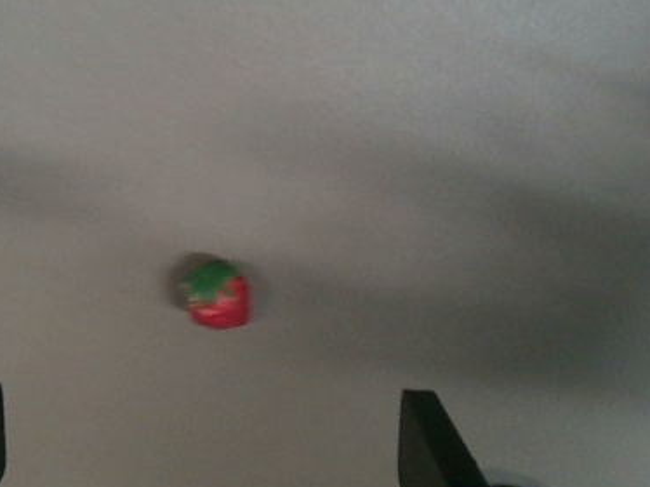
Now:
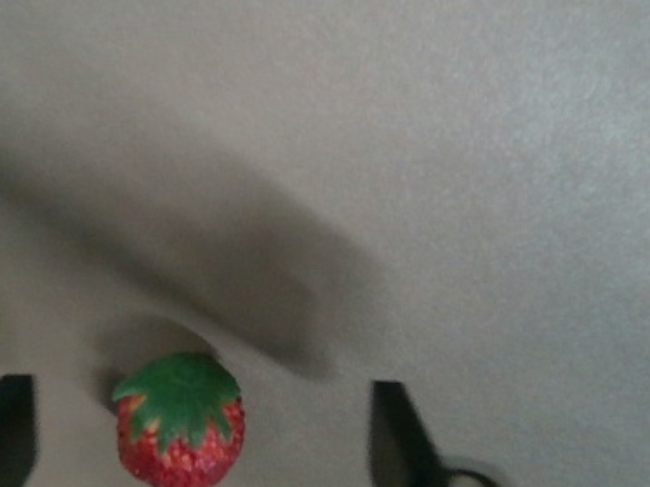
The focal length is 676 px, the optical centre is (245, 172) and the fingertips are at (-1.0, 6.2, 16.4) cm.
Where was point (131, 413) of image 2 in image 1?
[184, 294]
